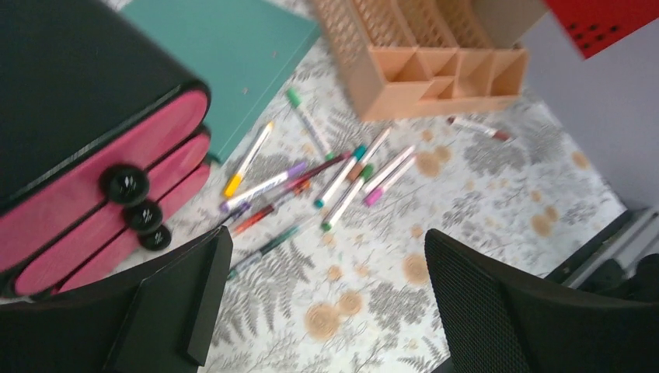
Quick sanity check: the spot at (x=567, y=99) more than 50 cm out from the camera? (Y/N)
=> Y
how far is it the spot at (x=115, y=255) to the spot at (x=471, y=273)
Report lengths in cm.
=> Just about 31.5 cm.
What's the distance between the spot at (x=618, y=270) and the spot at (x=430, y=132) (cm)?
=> They're about 39.0 cm apart.
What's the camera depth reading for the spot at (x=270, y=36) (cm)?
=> About 51.2 cm from the camera.
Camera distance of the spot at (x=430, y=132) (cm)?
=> Roughly 55.7 cm from the viewpoint.
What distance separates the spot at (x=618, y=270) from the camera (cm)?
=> The spot at (x=618, y=270) sits about 55.1 cm away.
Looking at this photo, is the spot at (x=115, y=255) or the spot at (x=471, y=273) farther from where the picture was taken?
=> I'd go with the spot at (x=115, y=255).
